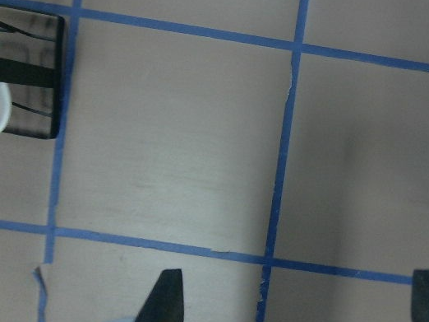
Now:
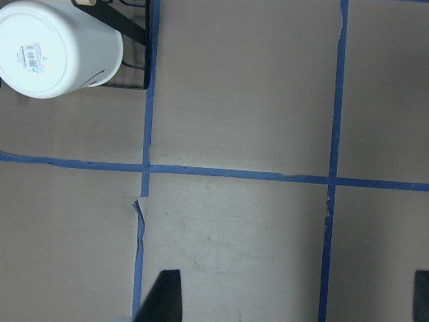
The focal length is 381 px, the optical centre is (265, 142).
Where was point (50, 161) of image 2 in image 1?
out of view
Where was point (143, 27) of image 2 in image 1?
[51, 67]
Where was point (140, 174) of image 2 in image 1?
[44, 237]
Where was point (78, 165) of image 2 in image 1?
out of view
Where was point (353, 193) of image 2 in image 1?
[290, 277]
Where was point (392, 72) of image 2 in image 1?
[345, 143]
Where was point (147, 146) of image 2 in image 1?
[53, 205]
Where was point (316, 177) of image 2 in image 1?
[250, 256]
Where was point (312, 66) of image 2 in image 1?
[254, 127]
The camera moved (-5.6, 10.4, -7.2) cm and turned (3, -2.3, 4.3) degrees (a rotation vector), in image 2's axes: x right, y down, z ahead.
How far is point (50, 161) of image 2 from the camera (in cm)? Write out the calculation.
In image 1: out of view, so can't triangulate
Depth by eye ≈ 49.8 cm
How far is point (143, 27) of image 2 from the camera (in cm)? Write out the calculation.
In image 1: (51, 67)
Lens distortion: small
Corrected for the turn = (51, 67) rotated by (-3, 2.3, -4.3) degrees = (68, 104)
Parallax in y = 104 - 27 = 77 px
Pixels from centre = 104 - 142 = -38 px
Depth = (focal length × move down - pixels from centre × move ahead) / parallax = (381 × 10.4 - (-38) × (-7.2)) / 77 = (3962.4 - 273.6) / 77 = 3688.8 / 77 = 47.9 cm
